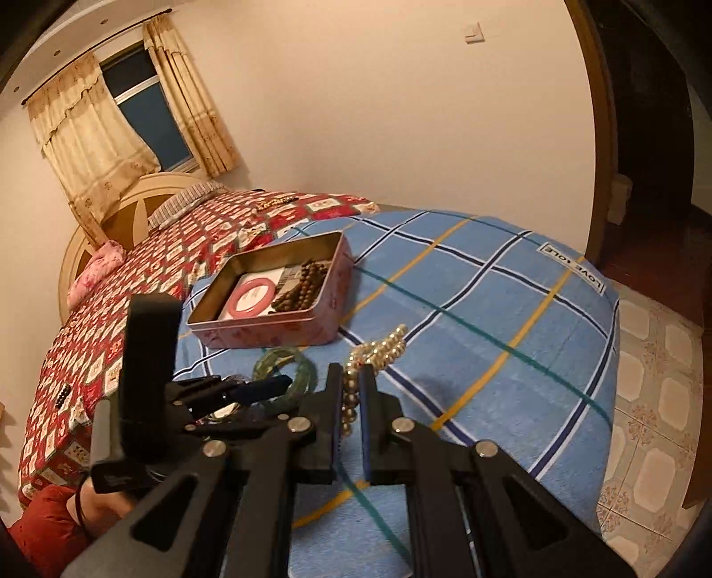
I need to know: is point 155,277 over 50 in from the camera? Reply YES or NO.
NO.
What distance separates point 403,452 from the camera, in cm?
6.8 cm.
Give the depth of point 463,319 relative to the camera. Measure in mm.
227 mm.
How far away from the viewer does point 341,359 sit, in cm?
24.9 cm.
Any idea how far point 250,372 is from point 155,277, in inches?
28.7 in.
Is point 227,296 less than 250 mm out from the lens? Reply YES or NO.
NO.
